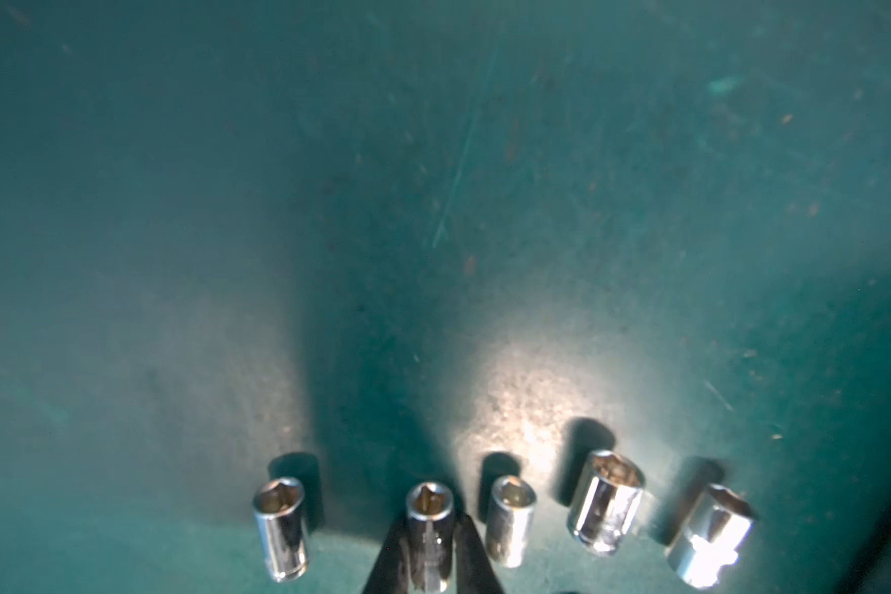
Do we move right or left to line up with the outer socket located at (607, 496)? Right.
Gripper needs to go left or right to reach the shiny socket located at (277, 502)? Left.
